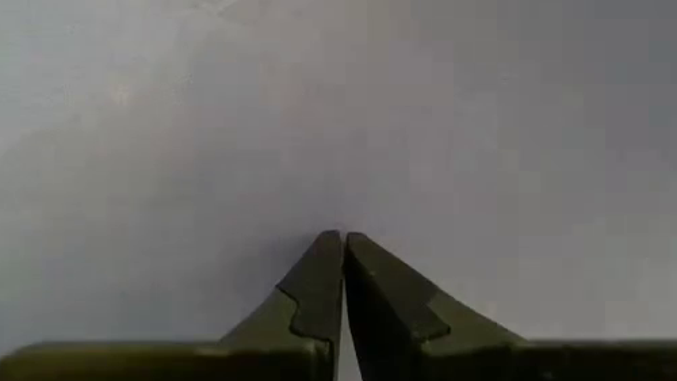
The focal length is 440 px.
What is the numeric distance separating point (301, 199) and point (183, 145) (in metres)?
0.031

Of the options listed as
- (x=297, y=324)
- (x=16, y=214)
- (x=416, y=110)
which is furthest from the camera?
(x=416, y=110)

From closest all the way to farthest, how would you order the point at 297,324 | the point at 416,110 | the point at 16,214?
the point at 297,324 < the point at 16,214 < the point at 416,110

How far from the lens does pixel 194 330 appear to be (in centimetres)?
10.0

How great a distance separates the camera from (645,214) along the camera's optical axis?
5.28 inches

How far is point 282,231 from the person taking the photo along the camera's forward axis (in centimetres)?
10.6

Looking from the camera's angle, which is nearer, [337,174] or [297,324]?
[297,324]

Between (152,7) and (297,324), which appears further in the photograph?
(152,7)

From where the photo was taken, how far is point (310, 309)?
66 millimetres

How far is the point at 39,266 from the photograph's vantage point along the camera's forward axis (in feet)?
0.296

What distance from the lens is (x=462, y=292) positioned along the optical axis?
0.118 meters

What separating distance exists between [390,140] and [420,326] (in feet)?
0.196

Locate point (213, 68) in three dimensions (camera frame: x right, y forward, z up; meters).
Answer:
(-0.030, 0.101, 0.029)

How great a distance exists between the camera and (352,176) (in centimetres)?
11.1

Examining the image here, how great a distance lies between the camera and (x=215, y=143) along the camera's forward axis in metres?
0.101

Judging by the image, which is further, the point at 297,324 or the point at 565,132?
the point at 565,132

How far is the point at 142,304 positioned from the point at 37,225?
2.8cm

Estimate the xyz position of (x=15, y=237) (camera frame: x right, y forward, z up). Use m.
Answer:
(-0.070, 0.089, -0.010)

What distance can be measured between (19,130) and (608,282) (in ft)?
0.509

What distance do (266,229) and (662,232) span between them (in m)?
0.117

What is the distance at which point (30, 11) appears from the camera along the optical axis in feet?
0.294

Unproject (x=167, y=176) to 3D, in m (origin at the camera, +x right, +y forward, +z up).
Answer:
(-0.039, 0.098, 0.003)

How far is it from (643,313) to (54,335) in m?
0.156
